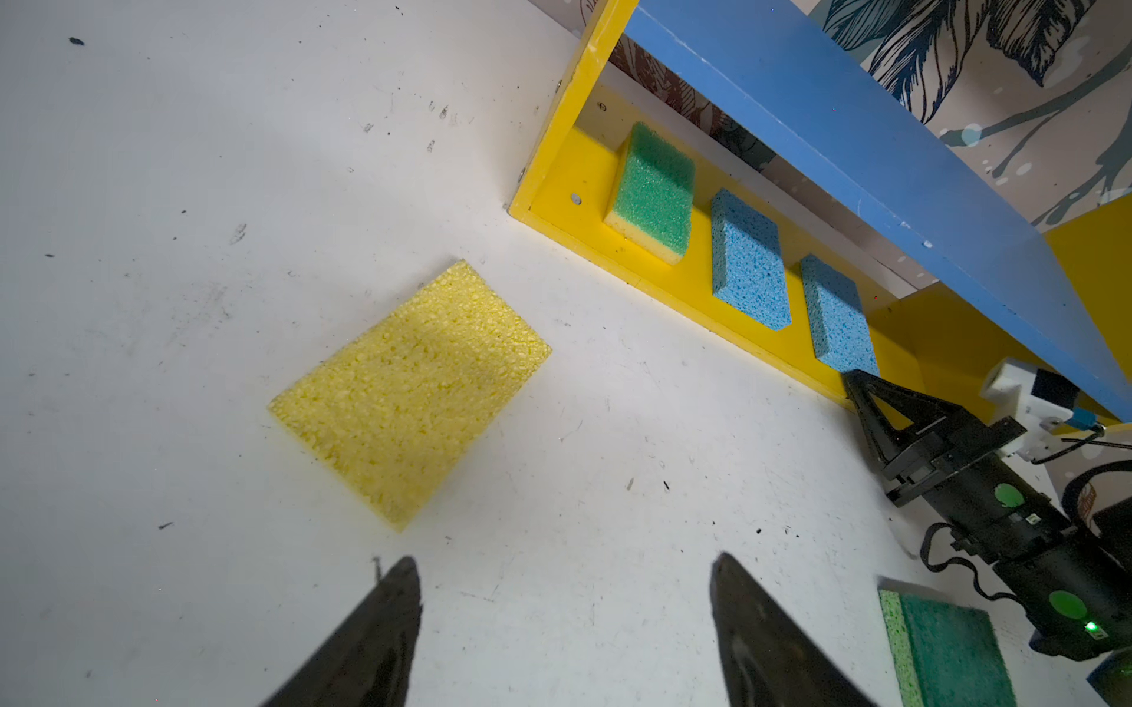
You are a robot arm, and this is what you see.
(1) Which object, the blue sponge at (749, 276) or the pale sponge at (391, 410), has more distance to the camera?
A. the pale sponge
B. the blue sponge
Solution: B.
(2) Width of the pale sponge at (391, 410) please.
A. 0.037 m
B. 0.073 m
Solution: B.
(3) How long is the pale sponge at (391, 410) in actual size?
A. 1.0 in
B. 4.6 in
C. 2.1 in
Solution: B.
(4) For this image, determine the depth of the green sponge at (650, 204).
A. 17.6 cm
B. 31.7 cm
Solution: B.
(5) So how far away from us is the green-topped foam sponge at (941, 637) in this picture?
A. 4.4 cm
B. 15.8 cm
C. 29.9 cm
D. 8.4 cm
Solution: C.
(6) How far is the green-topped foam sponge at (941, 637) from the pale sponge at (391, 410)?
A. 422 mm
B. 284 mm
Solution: A.
